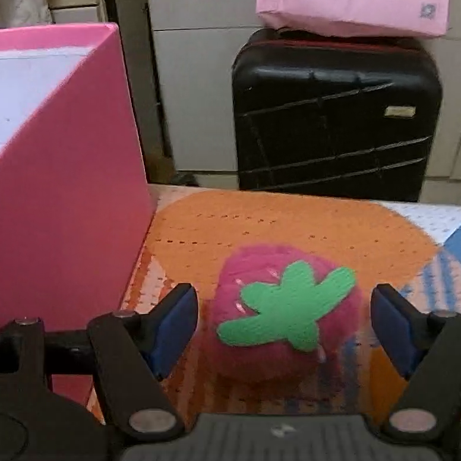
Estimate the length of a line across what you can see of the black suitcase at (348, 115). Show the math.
Physical size ≈ 34.2 cm
Opposite edges: (233, 108), (436, 122)
Apparent size = sqrt((436 - 233)^2 + (122 - 108)^2) = 203 px
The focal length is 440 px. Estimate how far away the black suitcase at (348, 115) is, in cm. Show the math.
Distance = focal length * physical size / apparent size = 440 * 34.2 / 203 = 74.1 cm
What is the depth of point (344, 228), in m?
0.235
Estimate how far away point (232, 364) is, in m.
0.150
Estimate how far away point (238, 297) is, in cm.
16.0
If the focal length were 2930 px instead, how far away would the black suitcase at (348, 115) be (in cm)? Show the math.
Distance = focal length * physical size / apparent size = 2930 * 34.2 / 203 = 493.6 cm
